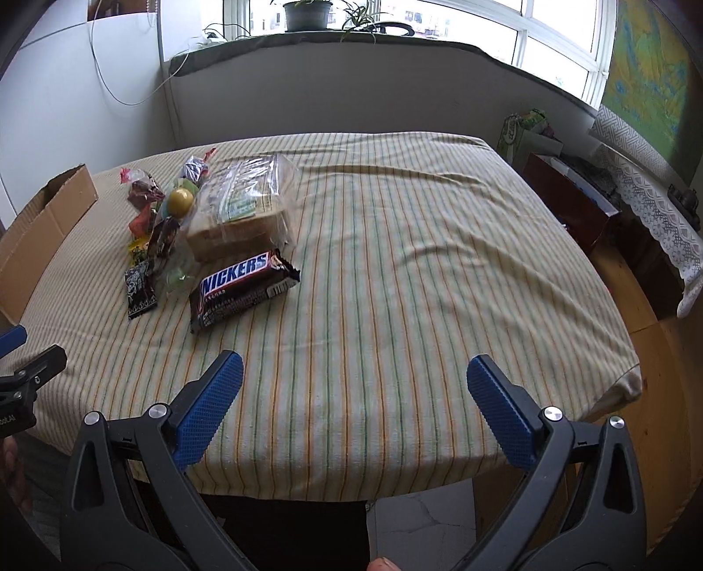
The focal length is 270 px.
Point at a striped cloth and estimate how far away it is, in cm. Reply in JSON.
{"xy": [430, 260], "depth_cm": 20.5}
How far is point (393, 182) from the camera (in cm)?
27.8
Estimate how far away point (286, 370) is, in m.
0.148
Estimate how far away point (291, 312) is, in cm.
17.2
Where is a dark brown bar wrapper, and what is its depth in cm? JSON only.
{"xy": [250, 282], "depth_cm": 16.3}
